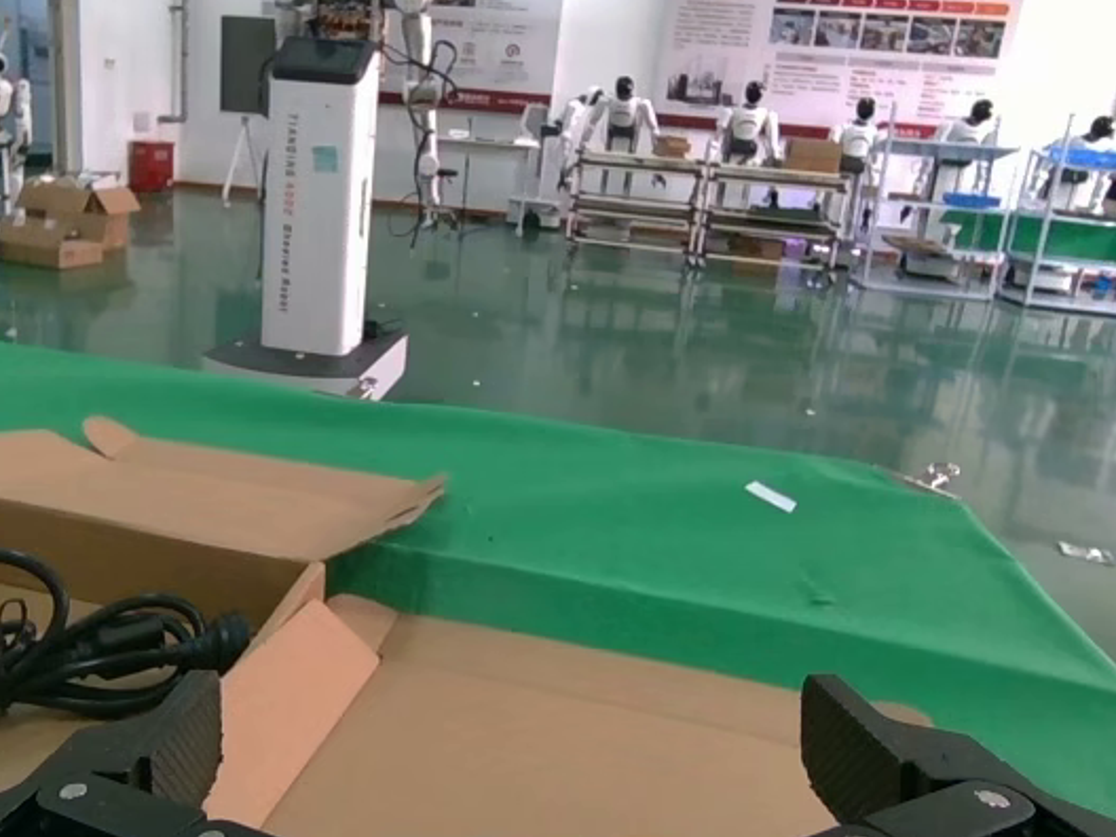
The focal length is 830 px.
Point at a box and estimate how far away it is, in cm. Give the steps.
Position in the image: (808, 155)
Edges: (786, 153), (839, 158)
Apparent span = sqrt((839 - 786)**2 + (158 - 153)**2) = 53 px
True span ~ 34.0 cm
Depth = focal length * true span / apparent span = 830 * 34.0 / 53 = 532.5 cm
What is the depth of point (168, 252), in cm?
519.0
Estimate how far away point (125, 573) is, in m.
0.469
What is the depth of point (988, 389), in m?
3.695
